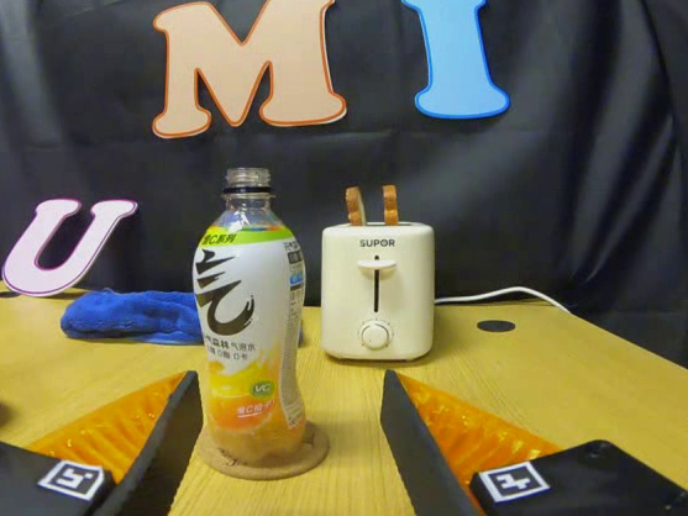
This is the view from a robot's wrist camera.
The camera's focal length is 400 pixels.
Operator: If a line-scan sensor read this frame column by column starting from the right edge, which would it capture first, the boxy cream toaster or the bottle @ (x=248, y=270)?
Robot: the boxy cream toaster
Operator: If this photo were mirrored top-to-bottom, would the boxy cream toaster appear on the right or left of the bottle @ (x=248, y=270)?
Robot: right
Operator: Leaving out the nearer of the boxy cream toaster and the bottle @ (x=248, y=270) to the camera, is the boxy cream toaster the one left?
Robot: yes
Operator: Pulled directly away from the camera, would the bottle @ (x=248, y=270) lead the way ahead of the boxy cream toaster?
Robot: no
